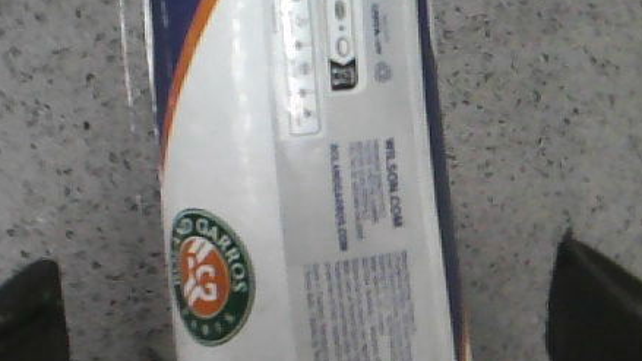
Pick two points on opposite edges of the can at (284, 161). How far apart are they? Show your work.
Real span ~ 6.3 cm
Endpoints: (161, 174), (443, 146)
Span in the image = sqrt((443 - 161)**2 + (174 - 146)**2) = 283 px
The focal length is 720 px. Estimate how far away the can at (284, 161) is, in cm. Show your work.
Distance from the camera = focal length * real span / span in the image = 720 * 6.3 / 283 = 16.0 cm
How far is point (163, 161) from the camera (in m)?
0.16
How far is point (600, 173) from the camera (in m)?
0.26
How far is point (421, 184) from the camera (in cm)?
15.6
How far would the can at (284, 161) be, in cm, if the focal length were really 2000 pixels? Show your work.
Distance from the camera = focal length * real span / span in the image = 2000 * 6.3 / 283 = 44.5 cm
